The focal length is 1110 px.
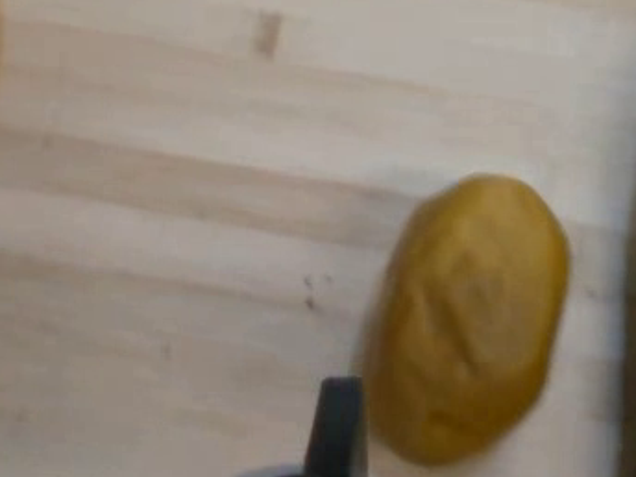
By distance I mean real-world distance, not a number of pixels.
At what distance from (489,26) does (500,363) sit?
6.18 inches

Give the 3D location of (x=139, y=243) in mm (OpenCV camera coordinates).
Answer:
(-61, 1, 388)

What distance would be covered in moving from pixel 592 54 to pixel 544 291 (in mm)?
129

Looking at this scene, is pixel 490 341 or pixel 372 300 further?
pixel 372 300

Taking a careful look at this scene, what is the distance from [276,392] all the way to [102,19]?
0.162m

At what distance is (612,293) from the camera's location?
1.212 ft

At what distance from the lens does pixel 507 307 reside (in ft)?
1.028

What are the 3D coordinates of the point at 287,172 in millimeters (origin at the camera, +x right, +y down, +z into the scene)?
(-11, -23, 396)

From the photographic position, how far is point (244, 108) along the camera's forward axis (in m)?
0.408

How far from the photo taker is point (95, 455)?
0.358 meters

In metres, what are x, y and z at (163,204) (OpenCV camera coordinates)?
(-0.053, -0.012, 0.394)

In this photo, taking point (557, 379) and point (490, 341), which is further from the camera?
point (557, 379)

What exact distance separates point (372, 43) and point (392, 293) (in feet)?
0.420

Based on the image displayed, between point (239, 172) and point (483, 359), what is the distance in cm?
12.8

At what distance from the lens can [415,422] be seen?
31.5 centimetres

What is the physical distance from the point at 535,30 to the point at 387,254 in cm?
10.7

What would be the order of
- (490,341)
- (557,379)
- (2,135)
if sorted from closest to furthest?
(490,341) < (557,379) < (2,135)

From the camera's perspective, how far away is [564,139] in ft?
1.294

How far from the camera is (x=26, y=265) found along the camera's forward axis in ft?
1.271

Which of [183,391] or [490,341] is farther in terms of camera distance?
[183,391]

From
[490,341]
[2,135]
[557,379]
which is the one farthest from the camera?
[2,135]

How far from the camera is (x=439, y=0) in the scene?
0.421 metres

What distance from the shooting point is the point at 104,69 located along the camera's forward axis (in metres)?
0.418
